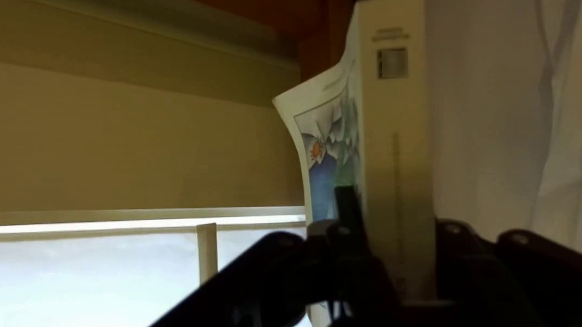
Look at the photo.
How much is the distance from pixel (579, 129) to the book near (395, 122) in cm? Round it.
Roughly 34 cm.

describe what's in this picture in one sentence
a dark gripper is around a pale book with an illustrated cover, with a bright window-like area to the left and a whitish surface to the right.

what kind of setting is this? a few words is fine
dim spot indoors, apparently by a bright window

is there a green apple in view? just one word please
no

